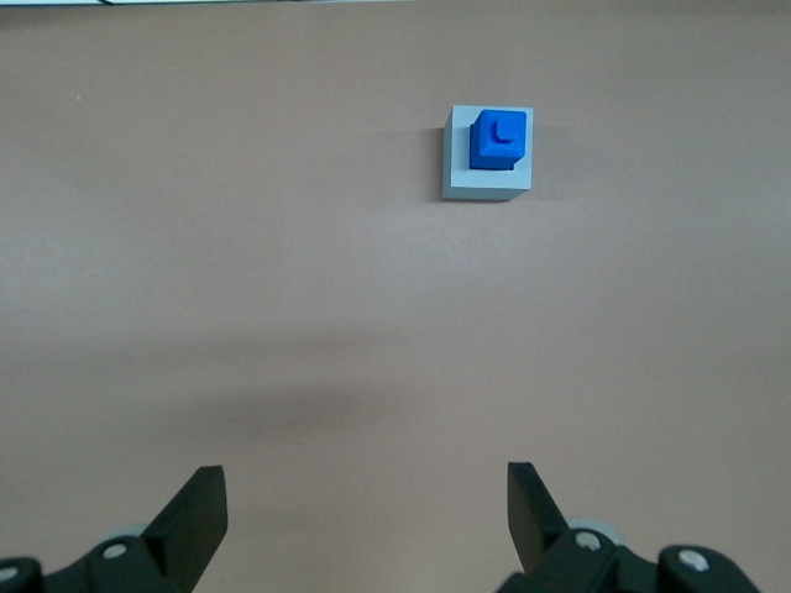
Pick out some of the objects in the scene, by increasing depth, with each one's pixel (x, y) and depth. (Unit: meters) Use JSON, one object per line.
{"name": "blue toy brick", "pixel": [497, 136], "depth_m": 0.470}
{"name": "light blue block", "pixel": [460, 182], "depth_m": 0.530}

